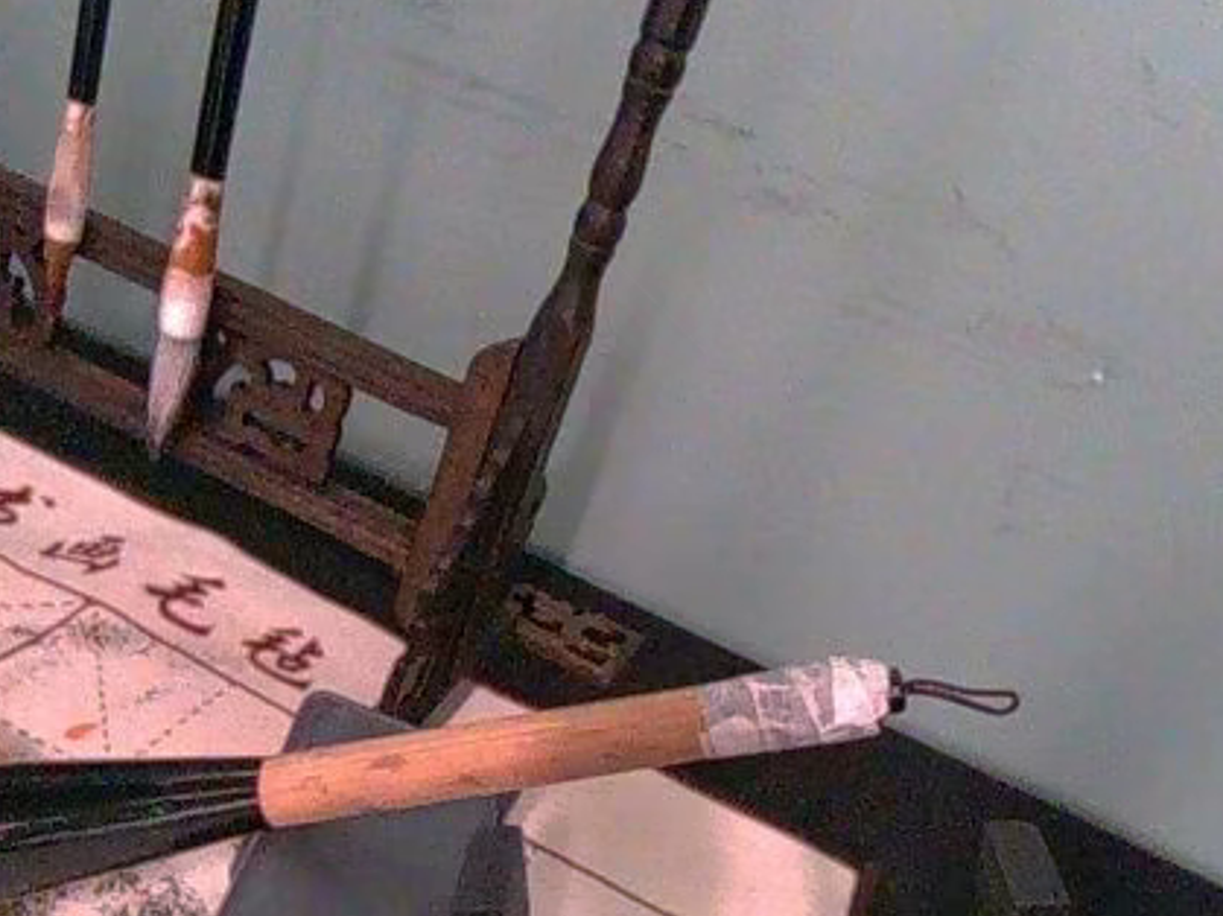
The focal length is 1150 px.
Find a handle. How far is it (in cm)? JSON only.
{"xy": [830, 701], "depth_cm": 20.0}
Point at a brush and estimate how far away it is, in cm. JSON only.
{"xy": [188, 290], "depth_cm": 30.3}
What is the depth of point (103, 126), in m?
0.456
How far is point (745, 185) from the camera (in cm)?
39.5
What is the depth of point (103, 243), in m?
0.318
